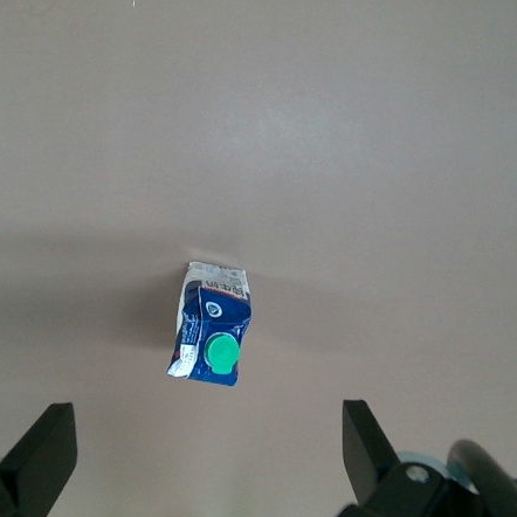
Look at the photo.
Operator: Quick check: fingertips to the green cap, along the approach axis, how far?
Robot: 24.4 centimetres
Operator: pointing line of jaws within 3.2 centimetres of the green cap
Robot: no
